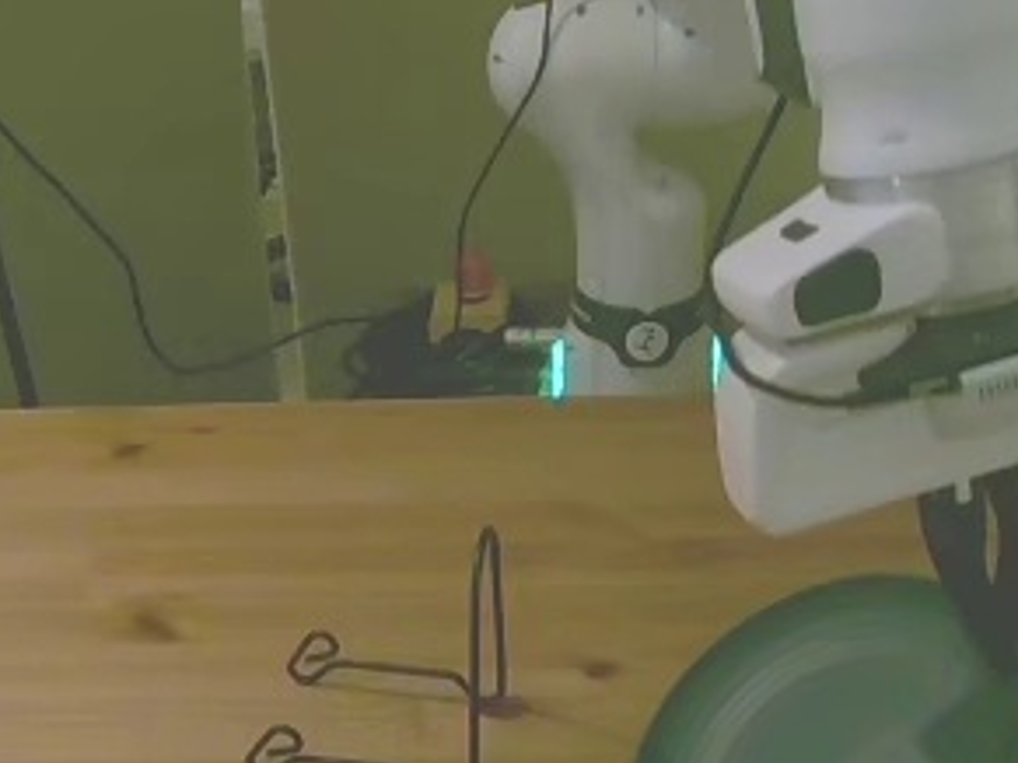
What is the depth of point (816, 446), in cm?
50.5
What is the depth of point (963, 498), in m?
0.53
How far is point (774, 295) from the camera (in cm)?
47.0
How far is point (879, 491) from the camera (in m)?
0.52
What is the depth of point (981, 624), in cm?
54.8
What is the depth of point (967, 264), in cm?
46.3
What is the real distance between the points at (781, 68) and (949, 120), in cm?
8.4
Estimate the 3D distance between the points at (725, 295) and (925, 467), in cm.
10.1
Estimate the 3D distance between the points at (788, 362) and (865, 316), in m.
0.03
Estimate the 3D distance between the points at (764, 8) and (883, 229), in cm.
10.6
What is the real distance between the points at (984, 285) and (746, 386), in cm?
8.6
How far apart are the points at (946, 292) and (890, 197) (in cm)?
3.8
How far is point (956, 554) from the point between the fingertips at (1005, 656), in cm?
6.3
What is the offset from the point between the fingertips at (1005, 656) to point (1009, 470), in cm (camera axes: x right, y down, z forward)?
-1.6, -7.7, -4.2
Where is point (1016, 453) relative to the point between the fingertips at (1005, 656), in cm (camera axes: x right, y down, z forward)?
-1.8, -8.3, -5.1
